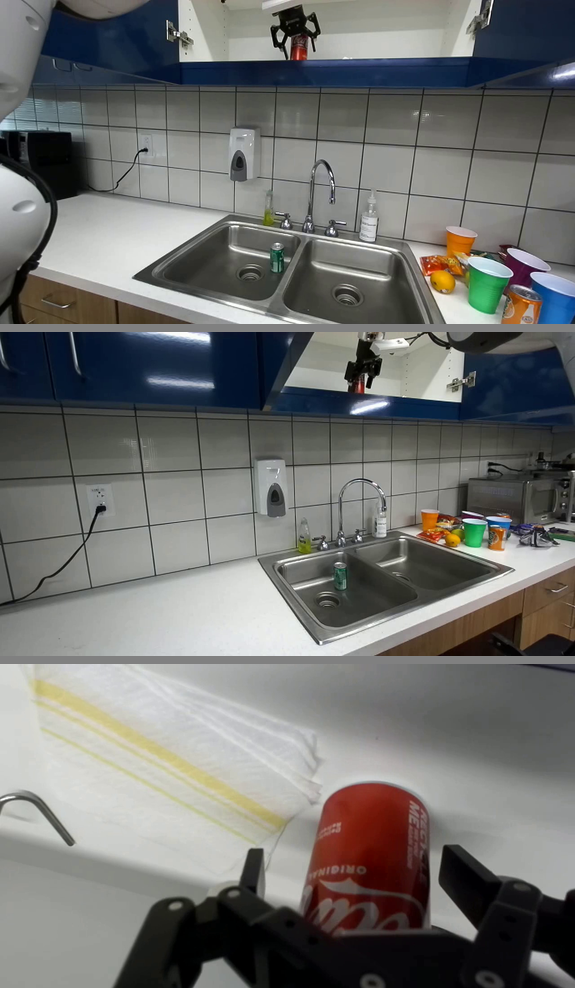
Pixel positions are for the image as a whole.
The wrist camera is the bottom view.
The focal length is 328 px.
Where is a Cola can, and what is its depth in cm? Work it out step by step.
Position in the image: (369, 839)
Endpoints: (310, 858), (428, 858)
Apparent size = 428 − 310 = 118 px
Physical size ≈ 5.4 cm
Distance from the camera = focal length × physical size / apparent size = 328 × 5.4 / 118 = 15.0 cm
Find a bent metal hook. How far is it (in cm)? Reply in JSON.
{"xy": [40, 809], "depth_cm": 26.9}
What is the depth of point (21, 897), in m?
0.37
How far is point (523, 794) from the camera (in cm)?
14.9
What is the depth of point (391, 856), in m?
0.14
